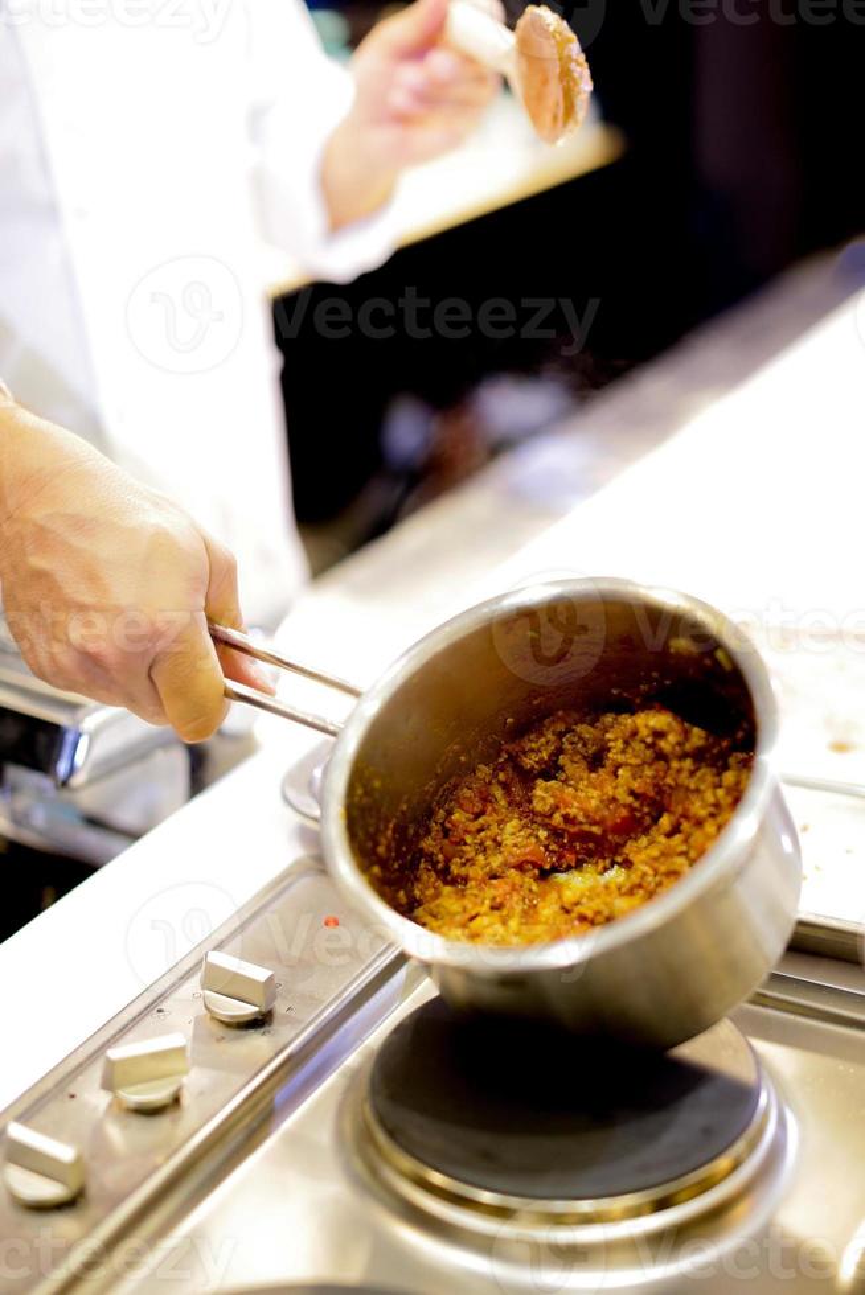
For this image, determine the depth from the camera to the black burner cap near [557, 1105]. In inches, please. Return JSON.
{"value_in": 31.4}
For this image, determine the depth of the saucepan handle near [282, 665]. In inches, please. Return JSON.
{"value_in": 35.6}
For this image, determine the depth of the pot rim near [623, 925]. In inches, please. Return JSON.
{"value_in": 28.4}
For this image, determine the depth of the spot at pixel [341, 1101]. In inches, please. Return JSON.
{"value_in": 32.4}
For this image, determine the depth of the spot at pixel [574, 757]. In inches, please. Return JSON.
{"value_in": 34.7}
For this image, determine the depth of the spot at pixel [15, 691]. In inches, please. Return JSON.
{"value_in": 47.8}
